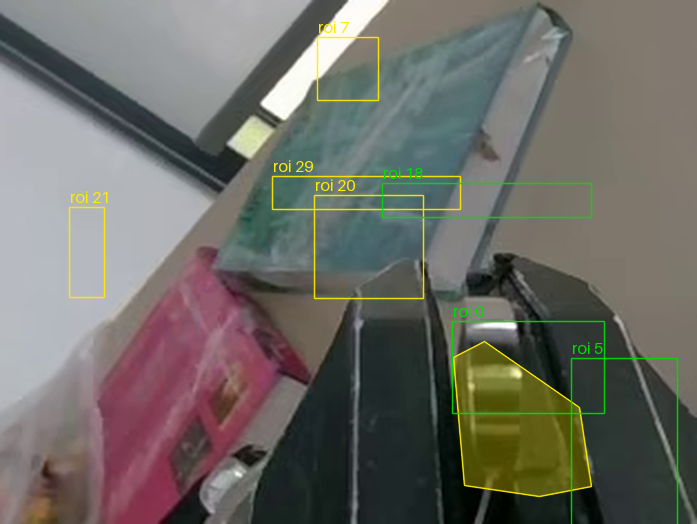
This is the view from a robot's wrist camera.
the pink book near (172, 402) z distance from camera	56.1 centimeters
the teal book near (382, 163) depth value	50.4 centimeters
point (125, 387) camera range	64.2 centimeters
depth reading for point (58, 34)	88.7 centimeters
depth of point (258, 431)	47.9 centimeters
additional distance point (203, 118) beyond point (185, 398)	38.8 centimeters
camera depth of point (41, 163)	94.2 centimeters
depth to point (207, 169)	95.3 centimeters
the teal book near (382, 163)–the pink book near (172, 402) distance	20.6 centimeters
